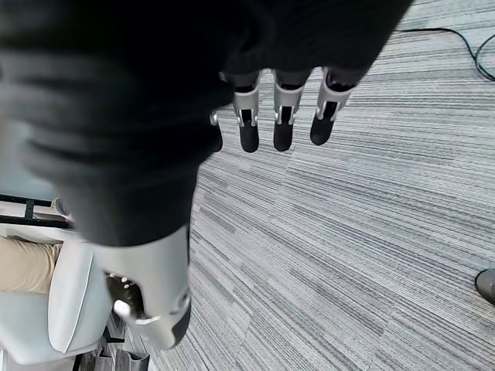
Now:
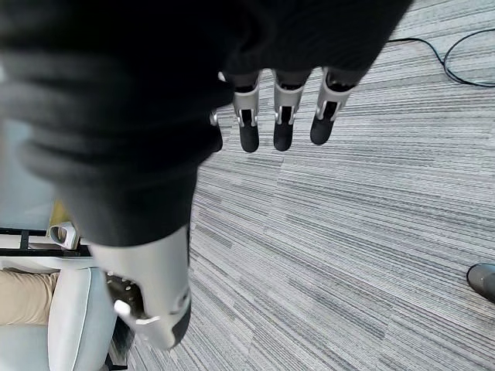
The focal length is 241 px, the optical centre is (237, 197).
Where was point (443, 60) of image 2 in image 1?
[475, 54]
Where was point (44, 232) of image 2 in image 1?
[49, 202]
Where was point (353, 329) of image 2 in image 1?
[351, 323]
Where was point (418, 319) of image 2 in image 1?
[419, 319]
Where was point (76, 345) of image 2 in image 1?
[76, 315]
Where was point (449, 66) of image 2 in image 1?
[481, 62]
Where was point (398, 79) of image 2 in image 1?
[424, 71]
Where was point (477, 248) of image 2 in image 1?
[489, 253]
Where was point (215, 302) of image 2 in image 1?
[214, 285]
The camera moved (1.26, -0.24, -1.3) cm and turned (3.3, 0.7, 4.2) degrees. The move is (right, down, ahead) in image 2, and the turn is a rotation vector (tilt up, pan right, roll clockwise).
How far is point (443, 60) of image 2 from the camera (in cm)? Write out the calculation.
Same point in image 1: (475, 54)
Lens distortion: too large to triangulate
Depth by eye ~ 54.7 cm
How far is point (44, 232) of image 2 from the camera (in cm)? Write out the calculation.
Same point in image 1: (49, 202)
Lens distortion: small
With the camera's turn undone = (49, 202) rotated by (-3.3, -0.7, -4.2) degrees = (45, 230)
Shift in y = 230 - 232 = -2 px, too small to triangulate
Depth by eye ~ 106.7 cm
